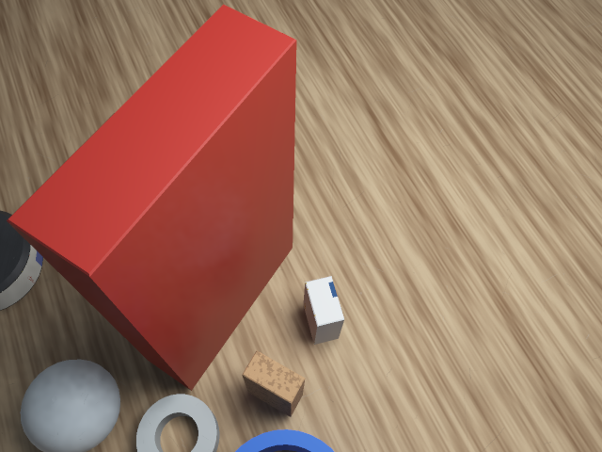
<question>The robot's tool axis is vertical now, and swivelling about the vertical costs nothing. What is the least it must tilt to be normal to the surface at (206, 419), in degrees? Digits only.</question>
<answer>0</answer>
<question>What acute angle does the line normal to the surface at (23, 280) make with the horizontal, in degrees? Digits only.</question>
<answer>0</answer>
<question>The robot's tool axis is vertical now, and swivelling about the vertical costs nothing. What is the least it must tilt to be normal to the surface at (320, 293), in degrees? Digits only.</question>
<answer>0</answer>
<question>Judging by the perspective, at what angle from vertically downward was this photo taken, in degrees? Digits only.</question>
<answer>27</answer>
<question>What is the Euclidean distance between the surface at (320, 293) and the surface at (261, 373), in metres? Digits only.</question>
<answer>0.08</answer>
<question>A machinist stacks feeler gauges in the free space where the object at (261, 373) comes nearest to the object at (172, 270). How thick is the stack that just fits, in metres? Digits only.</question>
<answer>0.04</answer>
